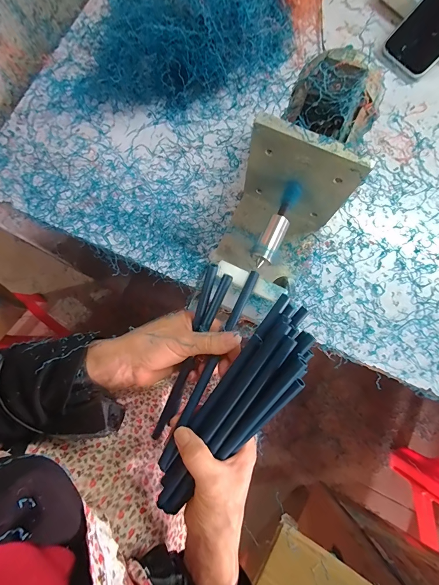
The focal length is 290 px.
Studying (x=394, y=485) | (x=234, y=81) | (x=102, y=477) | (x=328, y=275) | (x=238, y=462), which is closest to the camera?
(x=238, y=462)

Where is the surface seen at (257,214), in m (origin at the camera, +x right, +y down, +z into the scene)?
(0.050, -0.102, 0.379)

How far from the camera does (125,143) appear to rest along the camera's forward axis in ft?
1.347

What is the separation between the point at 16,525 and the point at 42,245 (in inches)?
23.85

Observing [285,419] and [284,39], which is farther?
[285,419]

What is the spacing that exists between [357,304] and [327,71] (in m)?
0.254

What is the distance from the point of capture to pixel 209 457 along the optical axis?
0.826 feet

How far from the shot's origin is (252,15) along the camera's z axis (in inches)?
15.22

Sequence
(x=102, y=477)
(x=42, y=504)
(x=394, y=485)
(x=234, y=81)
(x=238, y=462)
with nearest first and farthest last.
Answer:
(x=42, y=504) → (x=238, y=462) → (x=102, y=477) → (x=234, y=81) → (x=394, y=485)

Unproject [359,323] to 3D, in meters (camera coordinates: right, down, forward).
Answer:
(0.176, 0.040, 0.364)

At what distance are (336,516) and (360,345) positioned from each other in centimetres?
43.1

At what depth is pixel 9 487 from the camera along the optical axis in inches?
6.08

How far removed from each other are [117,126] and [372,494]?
1.358 metres

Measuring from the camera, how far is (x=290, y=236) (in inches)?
14.94

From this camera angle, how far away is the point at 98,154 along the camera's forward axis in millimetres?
407

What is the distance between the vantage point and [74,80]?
427 mm

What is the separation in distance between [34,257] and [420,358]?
4.264 feet

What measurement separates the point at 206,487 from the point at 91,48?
0.600 m

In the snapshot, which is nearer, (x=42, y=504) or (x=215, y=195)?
(x=42, y=504)

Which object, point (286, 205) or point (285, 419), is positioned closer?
point (286, 205)

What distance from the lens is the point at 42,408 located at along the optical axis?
27.1 cm

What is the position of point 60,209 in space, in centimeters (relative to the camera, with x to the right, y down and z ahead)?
(-21.6, -11.3, 39.2)

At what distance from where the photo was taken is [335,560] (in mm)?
359
